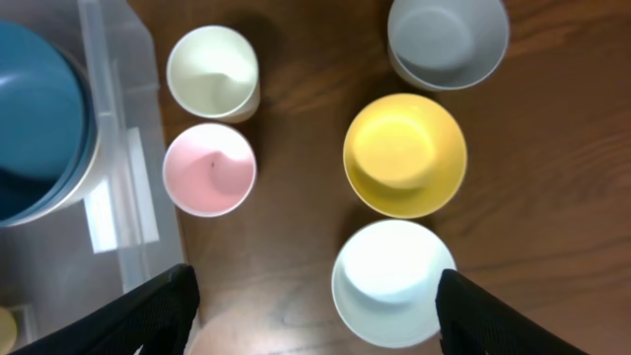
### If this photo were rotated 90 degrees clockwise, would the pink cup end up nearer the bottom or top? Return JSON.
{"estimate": "top"}

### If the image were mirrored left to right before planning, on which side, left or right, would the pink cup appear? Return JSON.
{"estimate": "right"}

